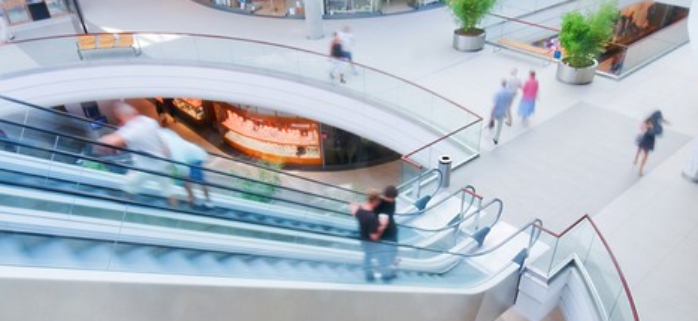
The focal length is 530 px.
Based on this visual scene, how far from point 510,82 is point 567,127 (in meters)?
1.55

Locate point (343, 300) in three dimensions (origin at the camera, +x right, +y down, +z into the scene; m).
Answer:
(-0.06, 1.43, 5.38)

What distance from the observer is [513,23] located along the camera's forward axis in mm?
13797

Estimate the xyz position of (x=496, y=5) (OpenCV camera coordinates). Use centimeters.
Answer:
(415, -433, 1499)

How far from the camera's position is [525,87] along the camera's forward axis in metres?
9.75

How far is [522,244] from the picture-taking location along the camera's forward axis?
7136mm

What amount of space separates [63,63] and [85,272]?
10.5 meters

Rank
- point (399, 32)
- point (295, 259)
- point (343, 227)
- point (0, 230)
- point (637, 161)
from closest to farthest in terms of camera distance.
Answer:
point (0, 230), point (295, 259), point (343, 227), point (637, 161), point (399, 32)

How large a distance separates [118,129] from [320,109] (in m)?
6.62

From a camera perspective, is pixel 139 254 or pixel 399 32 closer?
pixel 139 254

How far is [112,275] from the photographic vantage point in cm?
371

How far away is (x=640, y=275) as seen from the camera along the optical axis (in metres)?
6.79

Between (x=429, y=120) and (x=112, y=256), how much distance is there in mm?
7326

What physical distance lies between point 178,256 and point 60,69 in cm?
1004

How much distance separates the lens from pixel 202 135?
723 inches

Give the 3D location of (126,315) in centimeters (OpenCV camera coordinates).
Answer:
(-159, 112, 384)

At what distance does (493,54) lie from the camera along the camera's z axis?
1339 cm

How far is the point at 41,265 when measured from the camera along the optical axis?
343 cm

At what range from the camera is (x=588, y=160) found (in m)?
9.17

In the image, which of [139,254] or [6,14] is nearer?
[139,254]

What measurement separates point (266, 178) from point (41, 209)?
22.1 ft

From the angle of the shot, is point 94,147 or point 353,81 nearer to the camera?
point 94,147

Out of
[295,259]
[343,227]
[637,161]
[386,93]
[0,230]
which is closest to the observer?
[0,230]
